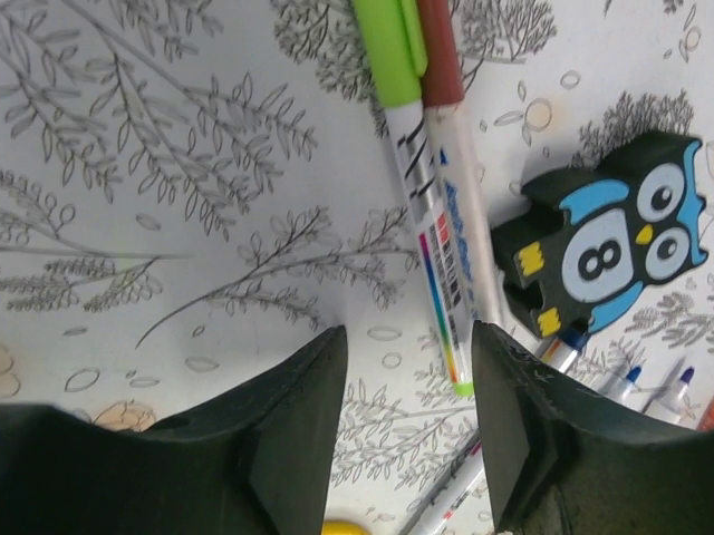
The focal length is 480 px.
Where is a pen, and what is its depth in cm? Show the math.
Pixel: (442, 88)
Endpoints: (437, 167), (476, 160)
Apparent size = sqrt((476 - 437)**2 + (167 - 160)**2) = 40 px
Actual size ~ 1.1 cm
Distance = focal length * actual size / apparent size = 480 * 1.1 / 40 = 13.2 cm
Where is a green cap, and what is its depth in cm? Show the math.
Pixel: (389, 27)
Endpoints: (367, 55), (423, 42)
Apparent size = sqrt((423 - 367)**2 + (55 - 42)**2) = 57 px
Actual size ~ 1.4 cm
Distance = focal length * actual size / apparent size = 480 * 1.4 / 57 = 11.8 cm
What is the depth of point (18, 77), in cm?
10.1
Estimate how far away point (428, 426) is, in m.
0.179
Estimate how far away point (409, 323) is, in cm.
15.8
